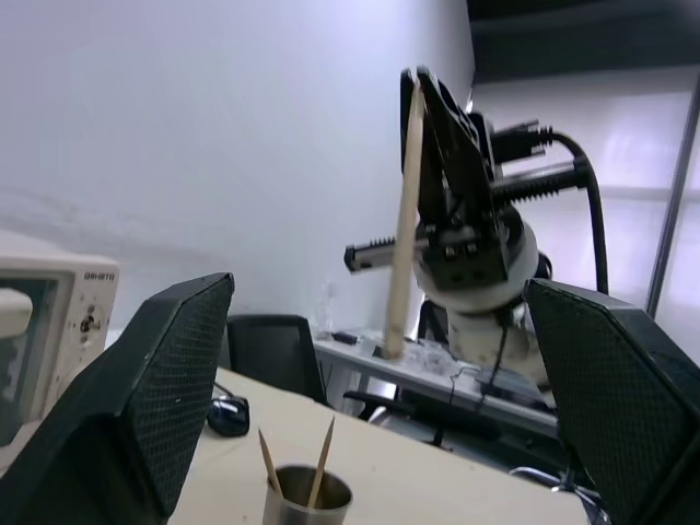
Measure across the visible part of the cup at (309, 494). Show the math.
Actual span: about 6.5 cm
Edge pixels: (267, 494), (351, 494)
Span in the image = 351 - 267 = 84 px
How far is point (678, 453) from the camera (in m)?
0.058
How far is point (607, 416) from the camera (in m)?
0.071
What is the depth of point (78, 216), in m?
0.733
